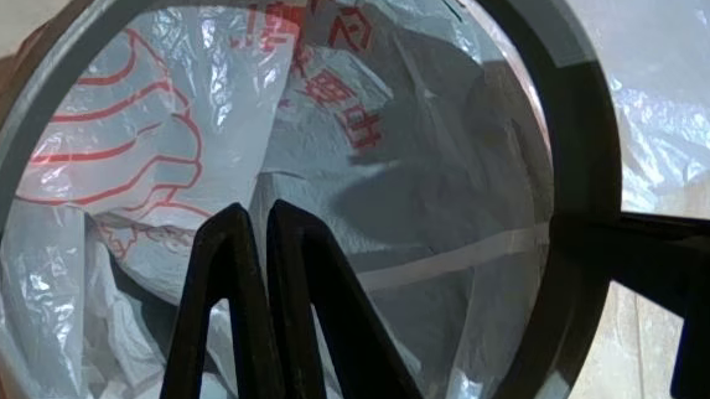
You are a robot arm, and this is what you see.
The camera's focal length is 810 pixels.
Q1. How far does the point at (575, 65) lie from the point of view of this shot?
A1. 30.0 centimeters.

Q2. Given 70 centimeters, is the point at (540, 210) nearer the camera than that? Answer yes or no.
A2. Yes.

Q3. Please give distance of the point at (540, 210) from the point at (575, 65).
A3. 5.4 centimeters.

